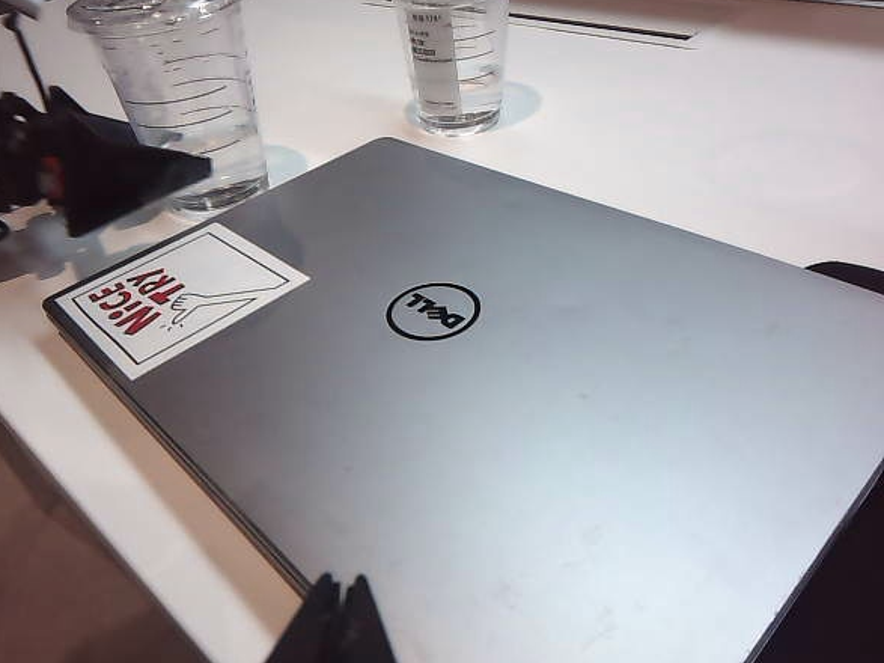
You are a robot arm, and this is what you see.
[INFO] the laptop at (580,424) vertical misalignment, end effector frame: 64 mm down
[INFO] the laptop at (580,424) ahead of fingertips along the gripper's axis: 121 mm
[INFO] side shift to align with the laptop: 64 mm right
